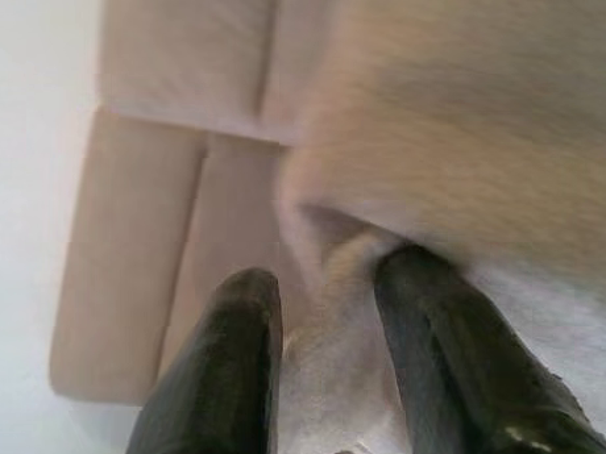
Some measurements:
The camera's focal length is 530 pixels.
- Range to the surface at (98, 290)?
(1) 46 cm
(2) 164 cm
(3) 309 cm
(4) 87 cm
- (4) 87 cm
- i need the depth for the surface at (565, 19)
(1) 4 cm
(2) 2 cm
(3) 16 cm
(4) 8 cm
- (4) 8 cm
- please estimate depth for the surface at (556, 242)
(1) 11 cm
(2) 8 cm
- (2) 8 cm
